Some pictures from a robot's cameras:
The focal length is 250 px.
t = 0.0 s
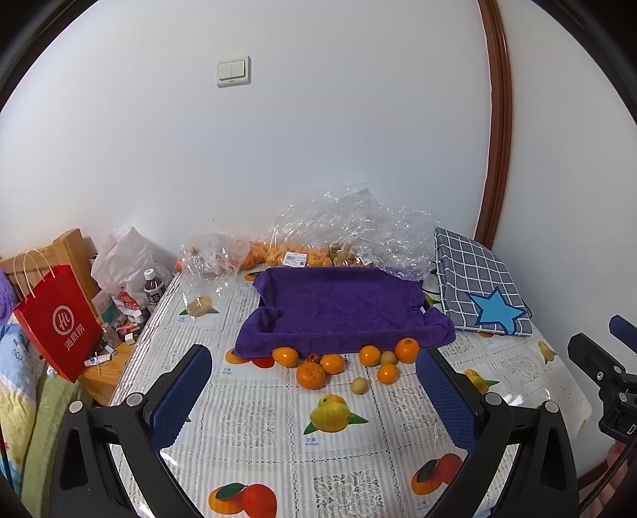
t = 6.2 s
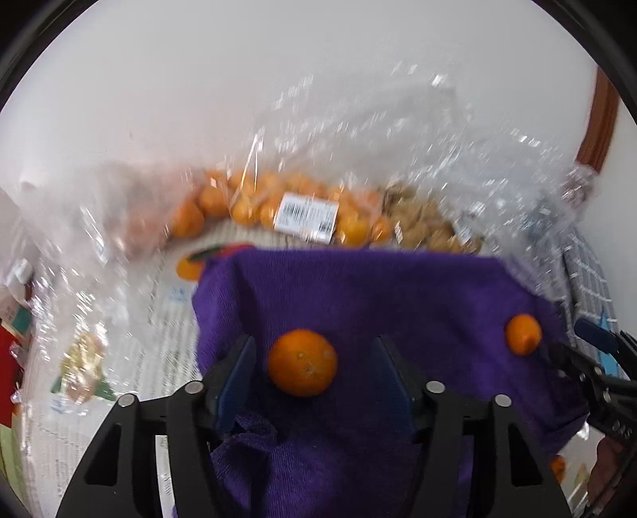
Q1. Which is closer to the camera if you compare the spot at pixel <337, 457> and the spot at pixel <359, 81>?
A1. the spot at pixel <337, 457>

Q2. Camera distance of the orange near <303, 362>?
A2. 0.133 m

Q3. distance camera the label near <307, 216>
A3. 0.229 m

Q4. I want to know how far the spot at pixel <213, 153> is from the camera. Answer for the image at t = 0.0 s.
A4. 0.559 m

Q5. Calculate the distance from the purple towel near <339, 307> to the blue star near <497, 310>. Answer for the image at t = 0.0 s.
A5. 0.371 m

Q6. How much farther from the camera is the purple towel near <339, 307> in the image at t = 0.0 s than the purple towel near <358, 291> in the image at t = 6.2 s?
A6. 0.292 m

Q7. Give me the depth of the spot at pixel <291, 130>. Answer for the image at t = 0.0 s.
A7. 0.551 m

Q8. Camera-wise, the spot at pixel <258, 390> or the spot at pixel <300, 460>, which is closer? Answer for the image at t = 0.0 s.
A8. the spot at pixel <300, 460>

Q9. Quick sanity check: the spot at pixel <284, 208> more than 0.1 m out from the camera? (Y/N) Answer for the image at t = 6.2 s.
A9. Y

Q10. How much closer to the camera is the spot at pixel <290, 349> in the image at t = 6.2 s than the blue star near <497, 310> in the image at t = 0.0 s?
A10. 0.303 m

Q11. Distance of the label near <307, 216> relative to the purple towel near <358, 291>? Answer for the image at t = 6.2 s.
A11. 0.087 m

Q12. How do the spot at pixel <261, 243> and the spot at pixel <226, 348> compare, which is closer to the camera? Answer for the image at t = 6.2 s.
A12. the spot at pixel <226, 348>

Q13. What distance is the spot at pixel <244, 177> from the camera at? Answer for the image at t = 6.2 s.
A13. 0.232 m

